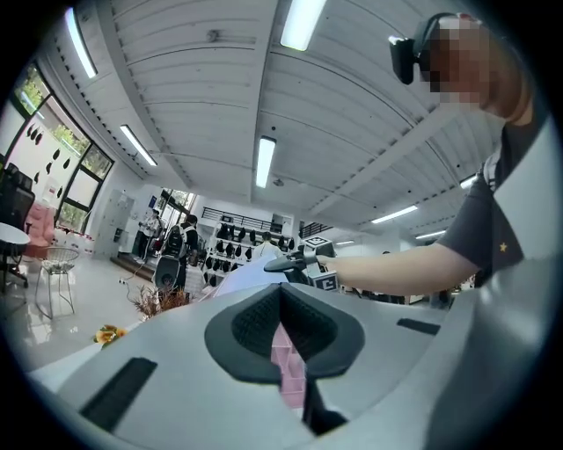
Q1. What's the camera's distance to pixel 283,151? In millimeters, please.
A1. about 2017 mm

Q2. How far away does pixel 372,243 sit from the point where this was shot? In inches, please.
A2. about 189.7 in

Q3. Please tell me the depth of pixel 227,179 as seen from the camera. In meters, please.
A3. about 3.113 m

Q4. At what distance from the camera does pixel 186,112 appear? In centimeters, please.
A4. about 137.5 cm

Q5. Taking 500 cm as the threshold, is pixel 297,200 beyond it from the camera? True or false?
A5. false

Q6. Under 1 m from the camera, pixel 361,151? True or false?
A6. false

